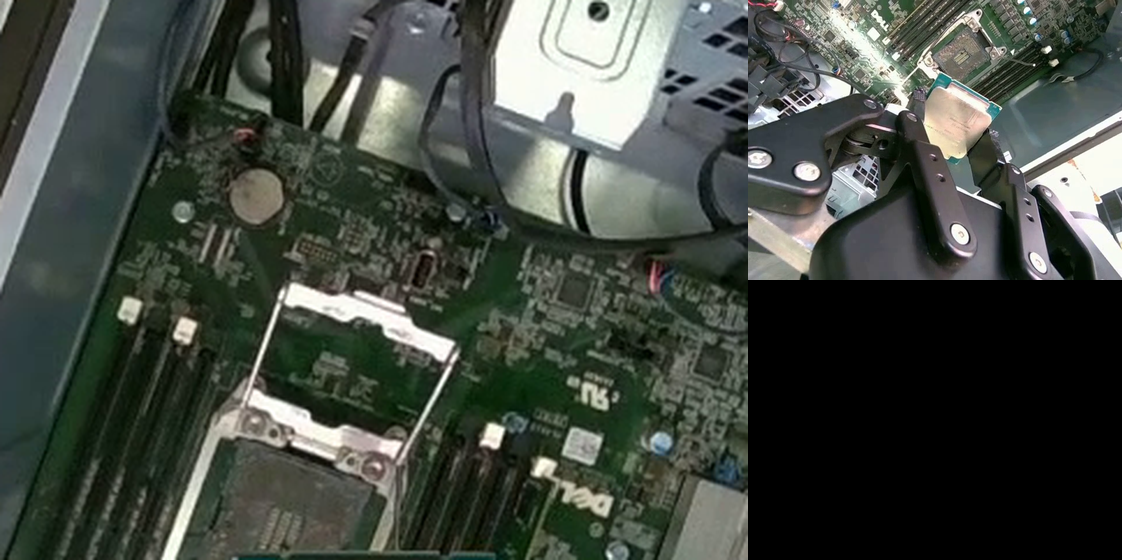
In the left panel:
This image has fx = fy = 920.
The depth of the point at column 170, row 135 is 310 mm.
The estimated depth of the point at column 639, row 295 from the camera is 351 mm.
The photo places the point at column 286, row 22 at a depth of 349 mm.
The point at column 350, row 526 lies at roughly 333 mm from the camera.
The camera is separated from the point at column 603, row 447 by 347 mm.
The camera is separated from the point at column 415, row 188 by 338 mm.
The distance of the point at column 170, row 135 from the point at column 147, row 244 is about 45 mm.
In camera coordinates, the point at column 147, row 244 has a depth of 334 mm.
